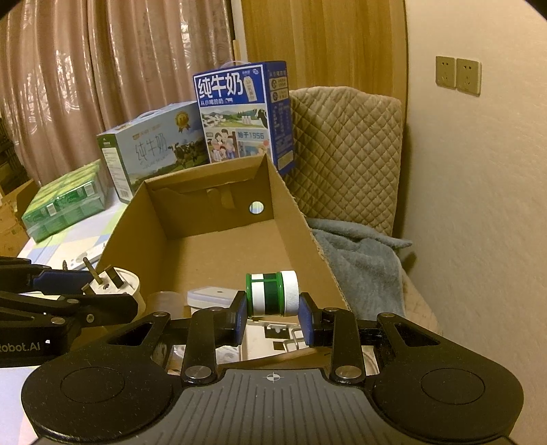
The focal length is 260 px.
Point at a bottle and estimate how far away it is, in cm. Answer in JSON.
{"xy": [271, 292], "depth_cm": 14.4}
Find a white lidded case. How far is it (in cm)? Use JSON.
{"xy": [213, 296], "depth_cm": 27.5}
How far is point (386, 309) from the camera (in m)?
0.605
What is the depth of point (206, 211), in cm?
43.0
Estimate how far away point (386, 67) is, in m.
0.599
